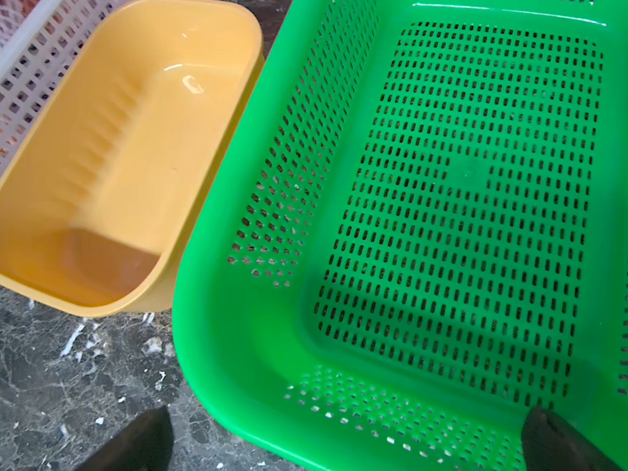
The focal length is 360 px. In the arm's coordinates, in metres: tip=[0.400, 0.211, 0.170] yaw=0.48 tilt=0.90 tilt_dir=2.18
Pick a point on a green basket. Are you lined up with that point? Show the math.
Green basket: at (226, 336)
Where the gripper would land, going straight down: (374, 412)
Error right in the picture ≈ -0.075 m
Error up in the picture ≈ 0.032 m
Picture right, in the arm's axes = (cos(yaw), sin(yaw)) = (cos(0.48), sin(0.48)) = (0.887, 0.462)
Picture up, in the arm's axes = (-sin(yaw), cos(yaw)) = (-0.462, 0.887)
Move = error right × picture right + error up × picture up = -0.075 × (0.887, 0.462) + 0.032 × (-0.462, 0.887) = (-0.081, -0.006) m
Target = tip + move = (0.400, 0.211) + (-0.081, -0.006) = (0.319, 0.205) m
Distance to move = √((-0.081)² + (-0.006)²) = 0.081 m
Lined up (within 0.02 m)? 0.081 ≥ 0.02, so no
